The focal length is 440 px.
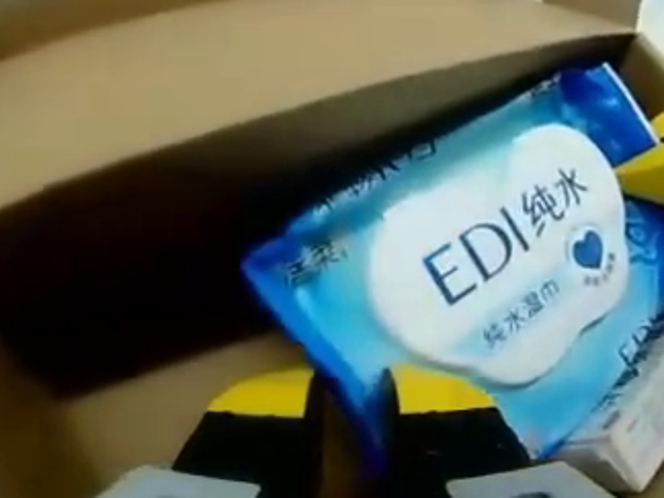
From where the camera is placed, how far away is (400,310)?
4.76 inches

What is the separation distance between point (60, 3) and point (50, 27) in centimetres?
1.3

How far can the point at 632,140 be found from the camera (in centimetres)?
14.6

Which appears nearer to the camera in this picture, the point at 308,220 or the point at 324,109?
the point at 324,109

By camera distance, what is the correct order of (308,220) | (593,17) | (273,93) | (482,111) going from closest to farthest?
(273,93), (308,220), (482,111), (593,17)

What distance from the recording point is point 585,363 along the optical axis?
0.131 m

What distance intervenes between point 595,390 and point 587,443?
0.024m

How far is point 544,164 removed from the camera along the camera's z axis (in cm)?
14.2

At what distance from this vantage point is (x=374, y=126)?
0.118m

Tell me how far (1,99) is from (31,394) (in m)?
0.099

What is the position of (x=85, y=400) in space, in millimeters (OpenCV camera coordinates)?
(-89, 59, 133)

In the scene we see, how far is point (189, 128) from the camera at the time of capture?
0.293 feet

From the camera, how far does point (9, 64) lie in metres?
0.143

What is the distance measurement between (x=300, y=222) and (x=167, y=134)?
4.7cm

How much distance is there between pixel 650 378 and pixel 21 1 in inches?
12.11

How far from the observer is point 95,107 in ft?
0.330

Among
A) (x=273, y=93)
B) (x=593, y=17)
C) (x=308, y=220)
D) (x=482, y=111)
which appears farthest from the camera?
(x=593, y=17)

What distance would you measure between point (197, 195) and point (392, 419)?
2.79 inches

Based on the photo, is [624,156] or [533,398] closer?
[533,398]

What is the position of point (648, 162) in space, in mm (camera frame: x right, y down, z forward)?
(127, -29, 138)

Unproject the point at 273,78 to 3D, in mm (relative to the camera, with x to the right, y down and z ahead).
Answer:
(-16, -44, 107)

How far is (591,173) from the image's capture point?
145 mm
